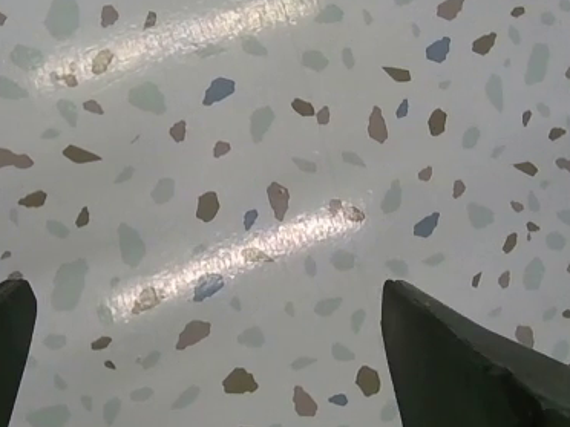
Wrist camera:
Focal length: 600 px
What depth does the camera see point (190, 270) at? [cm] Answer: Looks like 31.1 cm.
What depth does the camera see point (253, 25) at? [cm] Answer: Looks like 31.2 cm.
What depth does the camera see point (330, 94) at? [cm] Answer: Looks like 33.0 cm.
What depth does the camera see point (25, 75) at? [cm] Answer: Looks like 27.4 cm.
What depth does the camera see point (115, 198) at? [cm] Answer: Looks like 29.5 cm.
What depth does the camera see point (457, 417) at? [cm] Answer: Looks like 10.3 cm.
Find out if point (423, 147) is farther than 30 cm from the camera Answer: yes
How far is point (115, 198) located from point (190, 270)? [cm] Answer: I'd say 5.4 cm.
